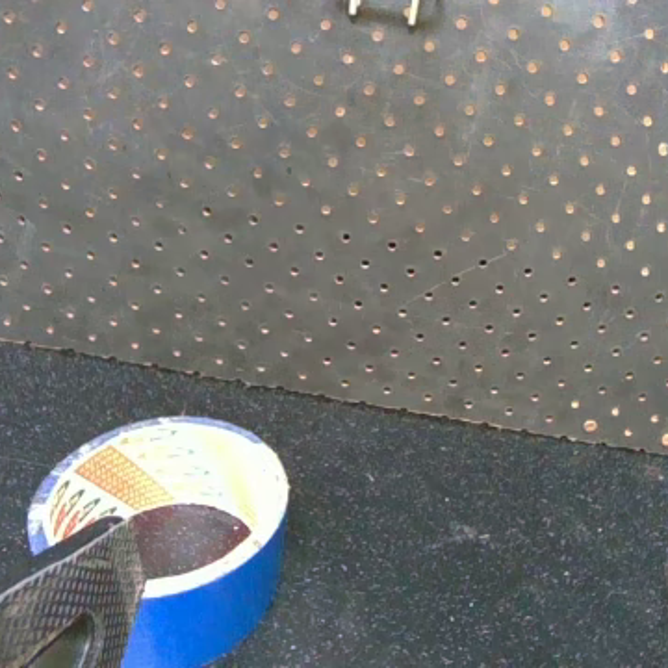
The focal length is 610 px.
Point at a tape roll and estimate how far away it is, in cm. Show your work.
Position in the image: (184, 474)
Edges: (102, 436), (252, 627)
Size in pixels = sqrt((252 - 102)^2 + (627 - 436)^2) = 243 px
Real size: about 9.4 cm
Distance from the camera = focal length * real size / size in pixels = 610 * 9.4 / 243 = 23.6 cm
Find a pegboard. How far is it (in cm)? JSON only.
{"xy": [589, 221], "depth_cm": 32.8}
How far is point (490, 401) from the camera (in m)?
0.376
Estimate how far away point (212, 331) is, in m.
0.372
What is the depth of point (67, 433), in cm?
30.7
